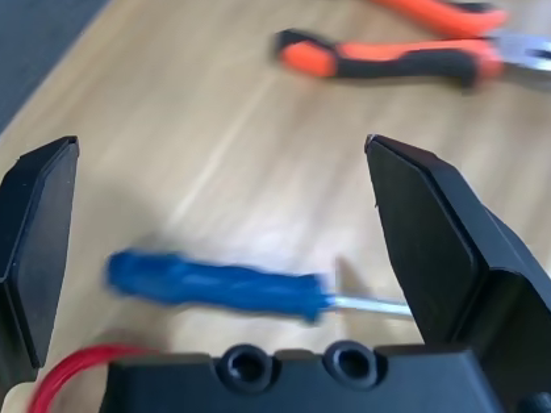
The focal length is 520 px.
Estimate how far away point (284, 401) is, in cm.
5.9
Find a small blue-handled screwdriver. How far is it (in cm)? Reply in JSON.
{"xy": [166, 278], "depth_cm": 21.3}
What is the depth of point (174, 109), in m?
0.27
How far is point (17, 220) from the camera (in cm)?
9.0
